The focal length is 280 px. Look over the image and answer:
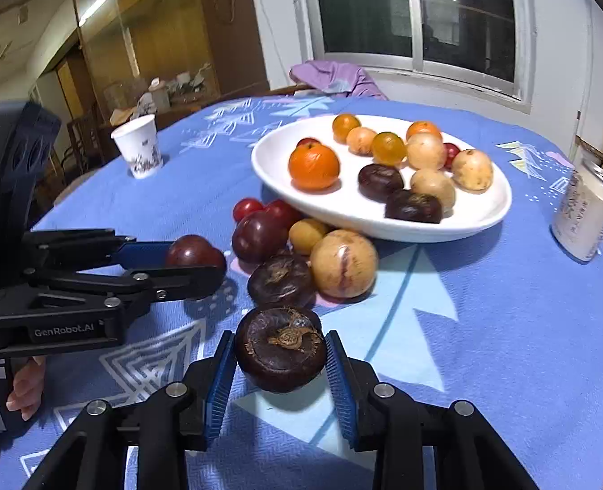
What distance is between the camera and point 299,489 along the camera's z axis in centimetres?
9.1

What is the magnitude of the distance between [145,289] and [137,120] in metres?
0.38

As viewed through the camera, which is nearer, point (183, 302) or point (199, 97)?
point (183, 302)

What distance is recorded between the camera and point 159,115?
1121mm

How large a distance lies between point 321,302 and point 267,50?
155.8 cm

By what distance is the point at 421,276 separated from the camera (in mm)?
182

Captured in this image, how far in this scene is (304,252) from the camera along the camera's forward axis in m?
0.20

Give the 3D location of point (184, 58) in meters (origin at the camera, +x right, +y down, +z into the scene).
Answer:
(-0.651, -1.120, 1.238)

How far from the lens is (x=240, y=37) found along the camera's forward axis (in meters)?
1.07

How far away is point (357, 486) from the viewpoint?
89 millimetres

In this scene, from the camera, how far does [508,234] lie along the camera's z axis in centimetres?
20.6

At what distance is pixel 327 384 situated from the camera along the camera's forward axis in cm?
13.3

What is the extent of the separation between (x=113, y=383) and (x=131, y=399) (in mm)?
21

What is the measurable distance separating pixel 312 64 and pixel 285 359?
4.101ft

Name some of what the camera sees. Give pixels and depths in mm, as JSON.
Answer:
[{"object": "table", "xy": [481, 344], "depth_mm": 136}, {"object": "wrinkled dark brown fruit", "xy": [280, 348], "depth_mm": 106}]

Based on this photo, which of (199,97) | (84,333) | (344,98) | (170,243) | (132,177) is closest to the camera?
(84,333)

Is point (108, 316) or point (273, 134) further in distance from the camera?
point (273, 134)

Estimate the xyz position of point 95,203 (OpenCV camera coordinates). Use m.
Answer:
(-0.308, -0.071, 0.327)
